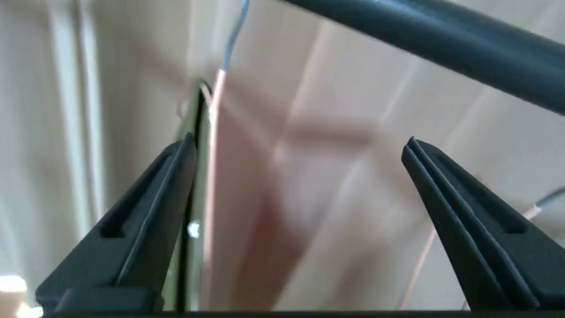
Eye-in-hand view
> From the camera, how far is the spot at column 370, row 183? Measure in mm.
395 millimetres.
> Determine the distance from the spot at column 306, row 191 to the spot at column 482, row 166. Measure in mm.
Best guess: 224 millimetres.
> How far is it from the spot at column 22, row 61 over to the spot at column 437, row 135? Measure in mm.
Somewhere around 500 millimetres.
